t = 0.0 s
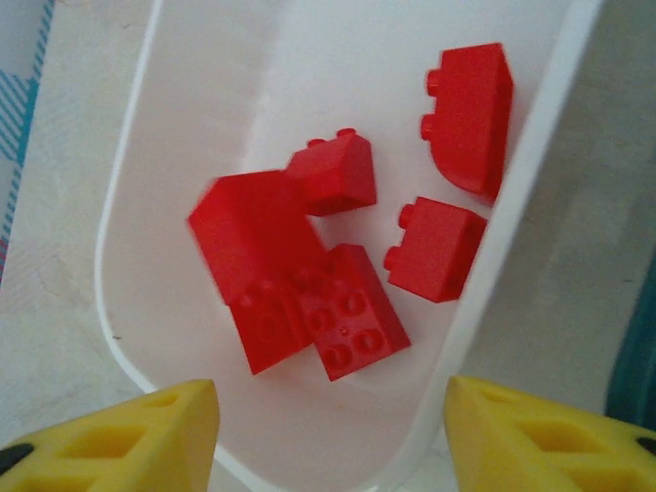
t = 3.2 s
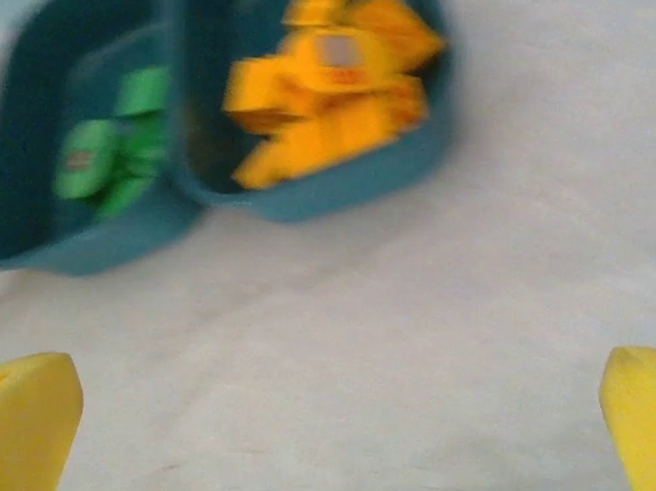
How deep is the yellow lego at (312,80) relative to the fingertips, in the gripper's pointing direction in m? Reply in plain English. Something like 0.213 m.
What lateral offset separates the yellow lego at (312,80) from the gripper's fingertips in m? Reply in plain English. 0.013 m to the left, approximately.
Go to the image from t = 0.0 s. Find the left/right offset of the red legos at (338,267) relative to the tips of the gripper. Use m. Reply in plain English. Probably 0.004 m to the right.
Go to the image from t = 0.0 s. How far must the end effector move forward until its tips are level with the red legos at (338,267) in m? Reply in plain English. 0.073 m along the approach axis.
